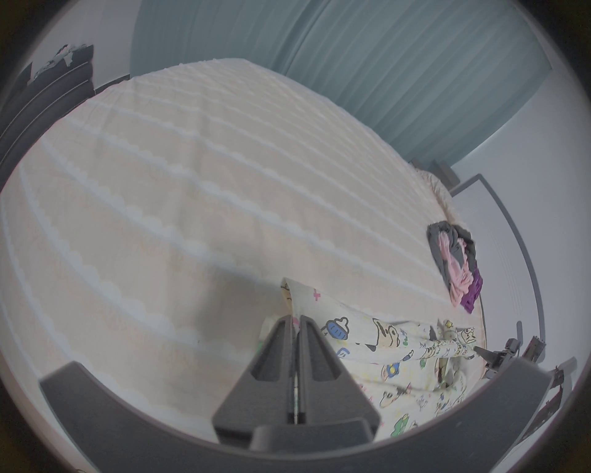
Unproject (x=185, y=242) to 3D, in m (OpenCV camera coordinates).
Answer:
(-0.109, 0.006, 0.140)

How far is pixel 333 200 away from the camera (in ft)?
0.92

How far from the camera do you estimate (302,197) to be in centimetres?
24.5

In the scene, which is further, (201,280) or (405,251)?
(405,251)

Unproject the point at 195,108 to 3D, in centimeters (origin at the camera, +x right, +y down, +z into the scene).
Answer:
(-20.5, -26.3, 23.9)

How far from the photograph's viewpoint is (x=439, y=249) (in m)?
0.41

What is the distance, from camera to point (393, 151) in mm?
851

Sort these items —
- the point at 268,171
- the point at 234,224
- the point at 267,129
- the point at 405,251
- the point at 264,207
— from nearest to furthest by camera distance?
the point at 234,224 → the point at 264,207 → the point at 268,171 → the point at 267,129 → the point at 405,251

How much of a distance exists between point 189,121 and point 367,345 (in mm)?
426

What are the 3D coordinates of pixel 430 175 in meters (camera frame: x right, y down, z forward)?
(1.073, -0.480, 0.985)

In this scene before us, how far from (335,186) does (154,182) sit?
29.5 centimetres

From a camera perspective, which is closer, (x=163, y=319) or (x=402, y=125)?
(x=163, y=319)

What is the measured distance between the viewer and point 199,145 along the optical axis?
7.92 inches

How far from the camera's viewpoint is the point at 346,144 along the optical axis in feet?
1.52

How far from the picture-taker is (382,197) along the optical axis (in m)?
0.40

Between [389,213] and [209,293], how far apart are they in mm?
413

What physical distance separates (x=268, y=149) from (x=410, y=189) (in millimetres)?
670

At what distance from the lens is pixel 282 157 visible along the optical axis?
27.2 cm

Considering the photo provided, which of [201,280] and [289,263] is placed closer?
[201,280]

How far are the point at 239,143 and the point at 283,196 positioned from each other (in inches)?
5.10

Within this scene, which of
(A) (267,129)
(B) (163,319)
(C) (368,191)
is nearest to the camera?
(B) (163,319)

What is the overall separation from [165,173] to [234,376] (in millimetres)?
234

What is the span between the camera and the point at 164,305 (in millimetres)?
107
